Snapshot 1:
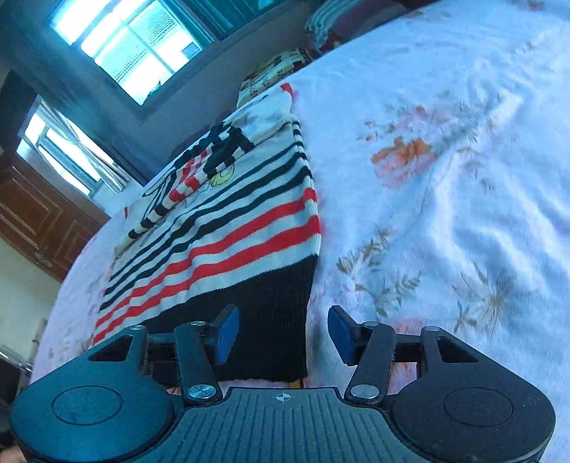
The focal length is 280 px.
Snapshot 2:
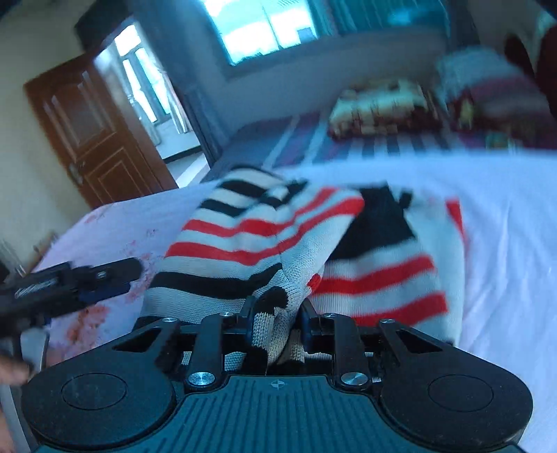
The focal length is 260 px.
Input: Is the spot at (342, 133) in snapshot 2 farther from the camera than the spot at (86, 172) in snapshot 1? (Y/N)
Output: N
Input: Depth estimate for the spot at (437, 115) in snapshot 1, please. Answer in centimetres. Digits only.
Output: 25.0
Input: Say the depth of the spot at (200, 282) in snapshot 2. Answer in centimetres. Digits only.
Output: 16.8
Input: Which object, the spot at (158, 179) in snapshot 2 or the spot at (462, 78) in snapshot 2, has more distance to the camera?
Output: spot at (158, 179) in snapshot 2
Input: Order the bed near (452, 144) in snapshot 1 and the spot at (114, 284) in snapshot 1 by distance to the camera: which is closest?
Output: bed near (452, 144) in snapshot 1
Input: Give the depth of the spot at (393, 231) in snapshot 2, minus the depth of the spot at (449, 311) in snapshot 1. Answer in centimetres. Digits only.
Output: 6.6
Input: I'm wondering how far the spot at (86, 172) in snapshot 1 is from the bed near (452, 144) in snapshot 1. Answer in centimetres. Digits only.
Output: 444.3
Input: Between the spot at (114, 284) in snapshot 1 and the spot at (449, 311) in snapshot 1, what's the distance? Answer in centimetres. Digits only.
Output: 55.6
